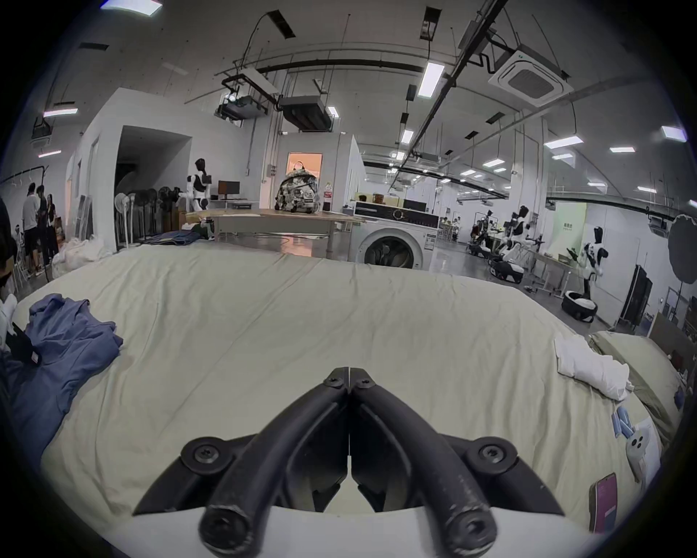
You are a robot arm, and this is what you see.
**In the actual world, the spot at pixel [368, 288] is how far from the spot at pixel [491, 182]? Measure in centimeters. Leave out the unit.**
907

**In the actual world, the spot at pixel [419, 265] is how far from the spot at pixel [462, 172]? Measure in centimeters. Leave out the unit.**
790

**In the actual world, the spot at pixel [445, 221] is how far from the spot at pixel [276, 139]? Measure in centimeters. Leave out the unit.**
643

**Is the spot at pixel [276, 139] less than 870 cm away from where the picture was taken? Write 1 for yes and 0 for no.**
1

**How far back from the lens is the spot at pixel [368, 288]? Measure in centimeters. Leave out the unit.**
62

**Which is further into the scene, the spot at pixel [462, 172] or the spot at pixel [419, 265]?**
spot at pixel [462, 172]

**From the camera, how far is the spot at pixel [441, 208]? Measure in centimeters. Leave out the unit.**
694

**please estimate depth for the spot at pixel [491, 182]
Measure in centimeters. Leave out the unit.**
647

